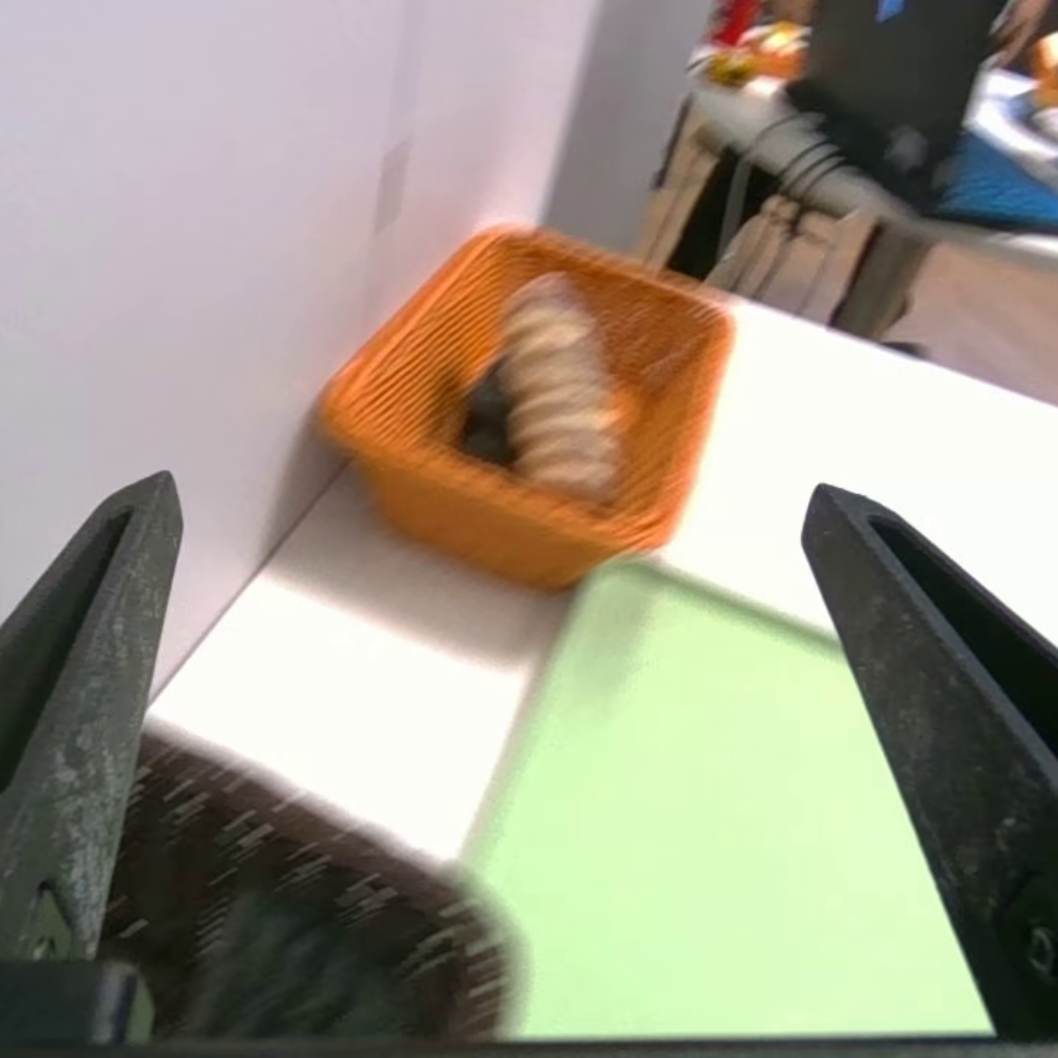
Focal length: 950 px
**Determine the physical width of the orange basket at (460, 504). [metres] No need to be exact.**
around 0.20 metres

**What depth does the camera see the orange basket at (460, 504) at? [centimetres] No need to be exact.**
around 49 centimetres

